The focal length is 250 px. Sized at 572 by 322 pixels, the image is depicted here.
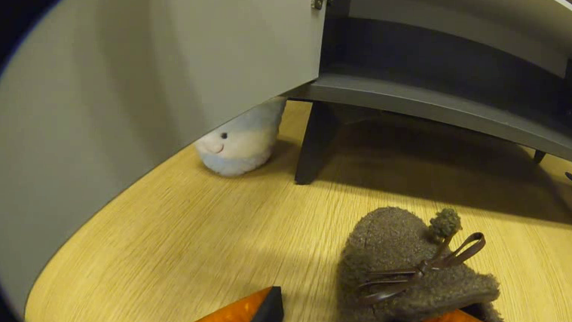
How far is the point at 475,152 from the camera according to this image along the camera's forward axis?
348mm

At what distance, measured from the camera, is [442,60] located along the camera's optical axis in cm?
39.9

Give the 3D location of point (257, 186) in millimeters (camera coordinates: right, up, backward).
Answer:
(-35, -34, -284)

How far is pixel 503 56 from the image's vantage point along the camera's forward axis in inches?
12.16

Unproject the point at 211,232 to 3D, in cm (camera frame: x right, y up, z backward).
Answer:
(-7.6, -7.6, -22.0)

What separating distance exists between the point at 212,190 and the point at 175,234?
0.080 m

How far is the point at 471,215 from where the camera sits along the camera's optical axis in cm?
21.2

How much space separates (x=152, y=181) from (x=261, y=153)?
0.542ft

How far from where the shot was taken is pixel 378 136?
398 mm

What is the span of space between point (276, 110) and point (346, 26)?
32.3 cm

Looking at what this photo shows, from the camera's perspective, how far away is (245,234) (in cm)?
21.7

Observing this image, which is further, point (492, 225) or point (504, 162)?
point (504, 162)

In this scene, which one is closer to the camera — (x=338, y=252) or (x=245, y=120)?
(x=338, y=252)

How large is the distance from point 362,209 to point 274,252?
4.19 inches

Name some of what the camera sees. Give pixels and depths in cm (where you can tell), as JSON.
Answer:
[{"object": "brown fuzzy slipper", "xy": [410, 272]}, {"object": "shoe cabinet", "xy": [455, 110]}, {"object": "wooden floor", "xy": [184, 241], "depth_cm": 20.9}, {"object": "pale plush toy", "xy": [240, 141], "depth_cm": 27.9}]

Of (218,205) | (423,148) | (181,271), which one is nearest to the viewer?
(181,271)

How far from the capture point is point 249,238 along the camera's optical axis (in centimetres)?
21.2

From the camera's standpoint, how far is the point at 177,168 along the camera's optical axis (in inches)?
13.04
